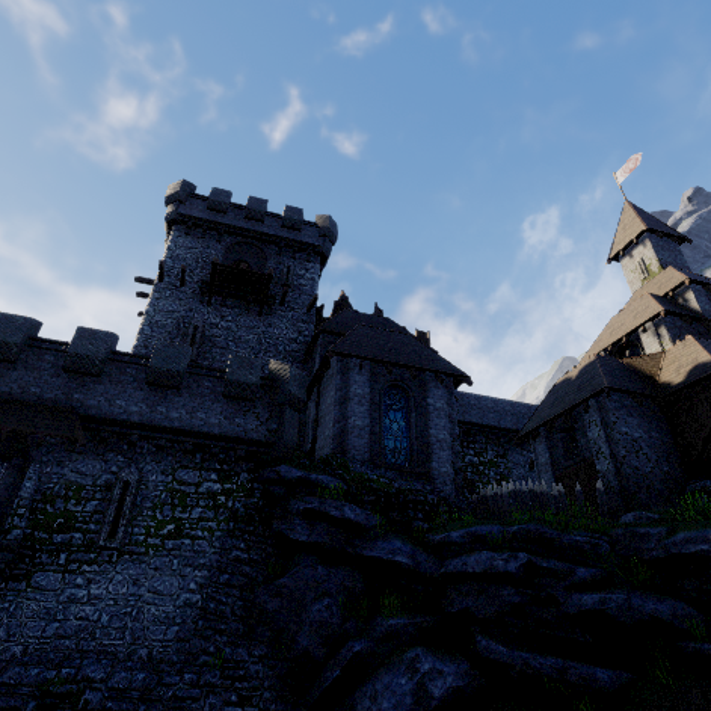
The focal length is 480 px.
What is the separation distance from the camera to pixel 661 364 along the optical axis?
24788 mm

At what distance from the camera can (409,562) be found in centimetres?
1681

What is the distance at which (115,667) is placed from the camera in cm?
1503

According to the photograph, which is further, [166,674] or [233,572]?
[233,572]

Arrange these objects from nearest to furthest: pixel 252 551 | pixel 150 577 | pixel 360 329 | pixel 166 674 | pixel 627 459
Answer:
pixel 166 674, pixel 150 577, pixel 252 551, pixel 627 459, pixel 360 329

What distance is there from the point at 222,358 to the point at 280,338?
3.62 meters

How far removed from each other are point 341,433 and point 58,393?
1108 centimetres

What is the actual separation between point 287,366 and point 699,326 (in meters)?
23.8

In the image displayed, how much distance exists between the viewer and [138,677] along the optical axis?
15.0 metres

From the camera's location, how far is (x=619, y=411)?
22418 mm

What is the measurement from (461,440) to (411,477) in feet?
57.2

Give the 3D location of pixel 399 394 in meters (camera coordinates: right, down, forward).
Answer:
(2.01, 1.77, 23.16)

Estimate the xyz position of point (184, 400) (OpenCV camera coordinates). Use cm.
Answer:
(-680, 174, 1913)

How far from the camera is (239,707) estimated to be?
15354mm

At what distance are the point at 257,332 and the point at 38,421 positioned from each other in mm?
13398

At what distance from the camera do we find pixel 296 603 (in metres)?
16.8

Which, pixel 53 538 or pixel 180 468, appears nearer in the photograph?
pixel 53 538

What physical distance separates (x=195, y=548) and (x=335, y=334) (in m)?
12.9

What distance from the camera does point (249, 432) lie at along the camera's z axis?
63.6 feet

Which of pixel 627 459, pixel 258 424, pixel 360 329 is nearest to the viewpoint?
pixel 258 424

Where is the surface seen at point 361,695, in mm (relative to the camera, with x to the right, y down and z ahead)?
(123, 9616, 14789)

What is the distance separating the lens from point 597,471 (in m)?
22.6

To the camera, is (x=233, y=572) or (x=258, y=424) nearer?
(x=233, y=572)
